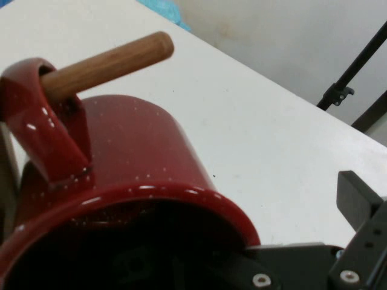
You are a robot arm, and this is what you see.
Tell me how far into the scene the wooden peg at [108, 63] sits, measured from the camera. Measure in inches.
The wooden peg at [108, 63] sits about 4.8 in away.
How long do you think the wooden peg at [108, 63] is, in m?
0.045 m or so.
